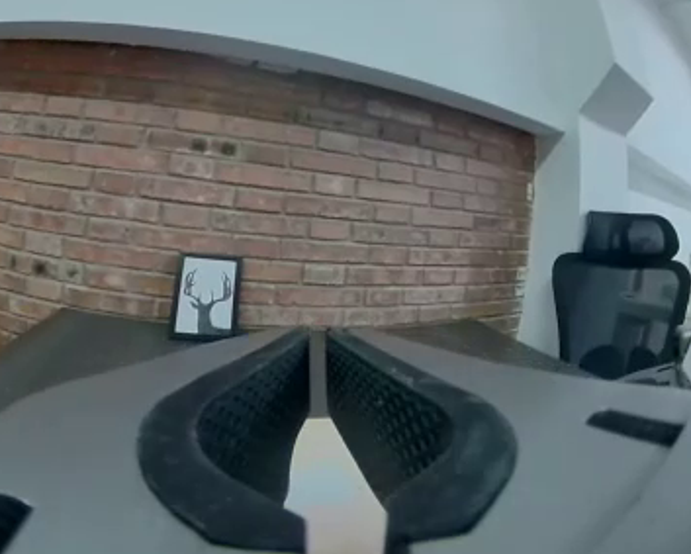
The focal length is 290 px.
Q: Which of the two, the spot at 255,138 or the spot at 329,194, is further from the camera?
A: spot at 329,194
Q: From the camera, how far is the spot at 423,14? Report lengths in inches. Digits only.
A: 21.9
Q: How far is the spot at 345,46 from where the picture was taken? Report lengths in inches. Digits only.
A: 20.4
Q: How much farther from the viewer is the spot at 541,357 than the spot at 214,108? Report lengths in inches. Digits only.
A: 5.2
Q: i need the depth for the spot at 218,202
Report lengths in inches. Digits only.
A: 25.3
